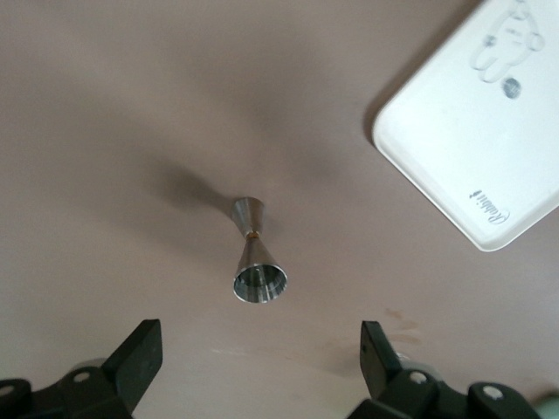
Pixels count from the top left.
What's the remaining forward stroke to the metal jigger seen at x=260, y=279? 14.7 centimeters ahead.
